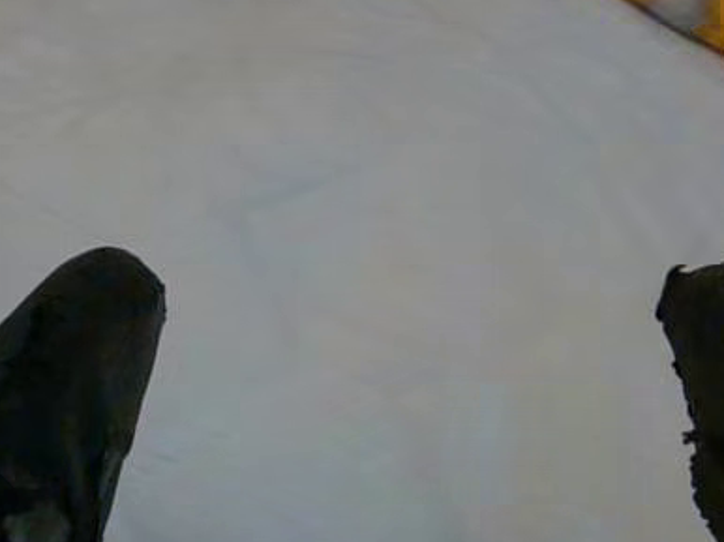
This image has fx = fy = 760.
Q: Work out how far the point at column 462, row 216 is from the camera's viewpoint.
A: Depth: 35.3 cm.
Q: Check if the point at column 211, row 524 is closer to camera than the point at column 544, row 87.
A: yes
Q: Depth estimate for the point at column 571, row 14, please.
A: Roughly 47.2 cm from the viewpoint.
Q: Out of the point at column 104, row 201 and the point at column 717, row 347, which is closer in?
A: The point at column 717, row 347 is in front.
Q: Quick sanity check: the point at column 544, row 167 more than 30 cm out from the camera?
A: yes
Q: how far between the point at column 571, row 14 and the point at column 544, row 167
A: They're about 15.3 cm apart.
